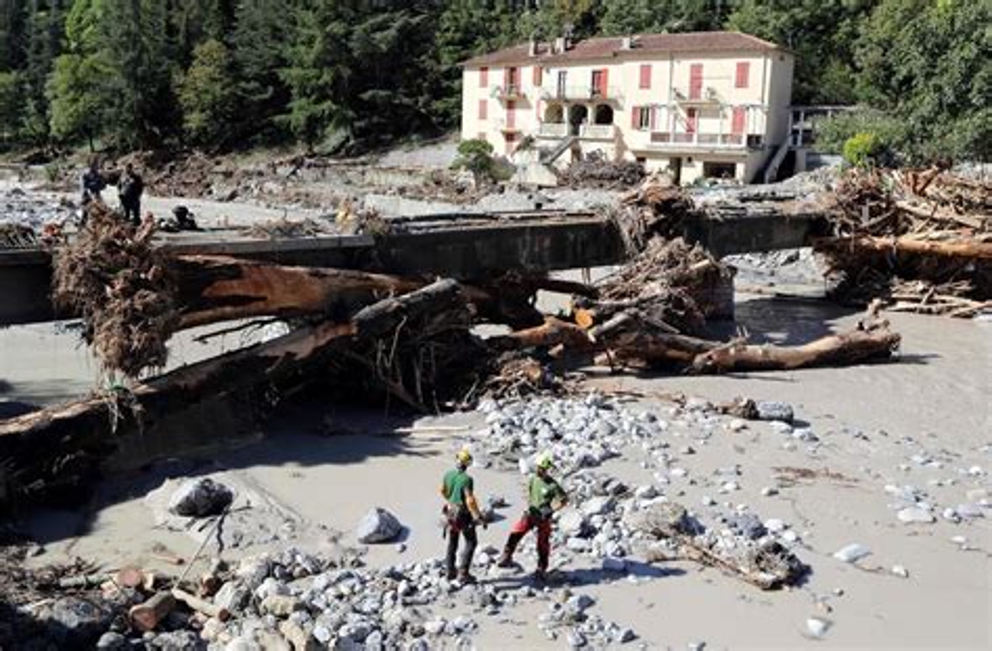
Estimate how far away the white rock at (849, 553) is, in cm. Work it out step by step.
Opposite edges: (838, 560), (865, 546)
Real size ≈ 32.3 cm
Size in pixels = √((865 - 838)² + (560 - 546)²) = 30 px
Focal length ≈ 960 px
Distance from the camera = focal length · real size / size in pixels = 960 · 32.3 / 30 = 1033.6 cm
